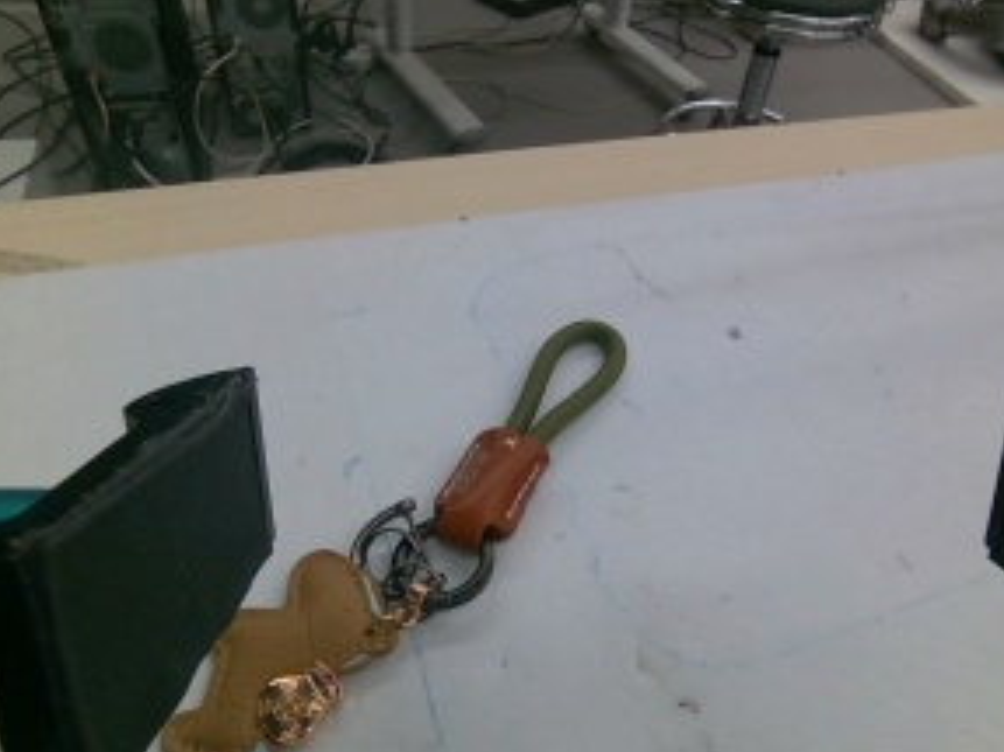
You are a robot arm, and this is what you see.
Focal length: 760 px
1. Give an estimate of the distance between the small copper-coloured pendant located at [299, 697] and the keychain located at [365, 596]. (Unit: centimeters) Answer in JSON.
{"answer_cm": 3}
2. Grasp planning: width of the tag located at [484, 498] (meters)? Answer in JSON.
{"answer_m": 0.02}
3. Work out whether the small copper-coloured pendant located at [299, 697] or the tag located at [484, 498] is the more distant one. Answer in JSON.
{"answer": "tag"}
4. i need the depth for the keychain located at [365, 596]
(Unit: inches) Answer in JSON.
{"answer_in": 8}
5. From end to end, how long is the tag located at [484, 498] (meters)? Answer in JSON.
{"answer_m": 0.04}
